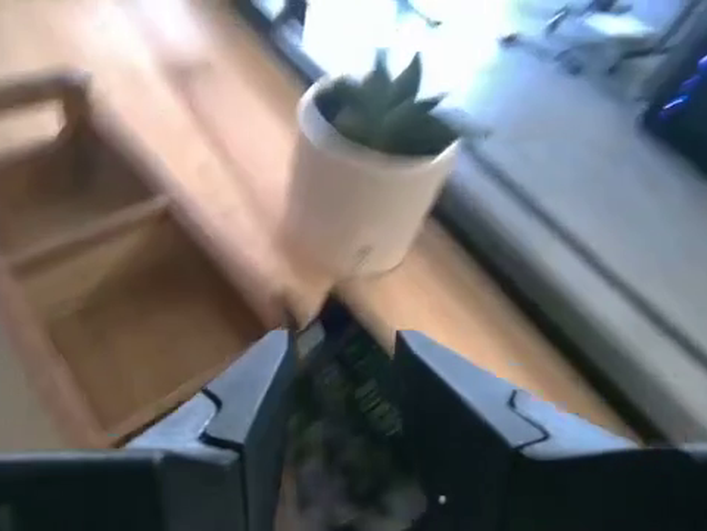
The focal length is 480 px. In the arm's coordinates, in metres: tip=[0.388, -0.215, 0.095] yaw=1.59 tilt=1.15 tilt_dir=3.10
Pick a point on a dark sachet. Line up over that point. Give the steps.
Dark sachet: at (339, 387)
Spot straight below the gripper: (298, 491)
Gap right in the image ≈ 0.016 m
Gap up in the image ≈ 0.041 m
Image right, in the arm's axes = (cos(yaw), sin(yaw)) = (cos(1.59), sin(1.59)) = (-0.019, 1.000)
Image up, in the arm's axes = (-sin(yaw), cos(yaw)) = (-1.000, -0.019)
Move = gap right * image right + gap up * image up = 0.016 * (-0.019, 1.000) + 0.041 * (-1.000, -0.019) = (-0.041, 0.015) m
Target = tip + move = (0.388, -0.215) + (-0.041, 0.015) = (0.347, -0.200) m
Length of the move = sqrt((-0.041)^2 + 0.015^2) = 0.044 m
Lined up to begin with (within 0.02 m)? 0.044 >= 0.02, so no
